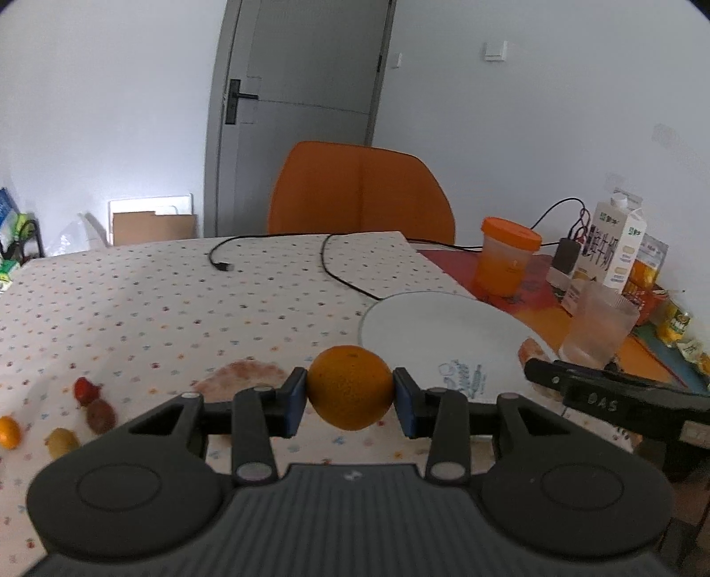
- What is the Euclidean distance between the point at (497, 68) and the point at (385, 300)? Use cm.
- Approx. 105.8 cm.
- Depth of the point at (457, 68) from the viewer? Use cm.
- Approx. 102.9 cm.
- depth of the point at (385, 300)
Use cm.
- Approx. 33.2 cm.
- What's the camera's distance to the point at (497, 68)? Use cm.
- Approx. 86.2 cm.
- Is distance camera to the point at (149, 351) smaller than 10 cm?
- No.
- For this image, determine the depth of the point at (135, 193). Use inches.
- Approx. 52.3 in.
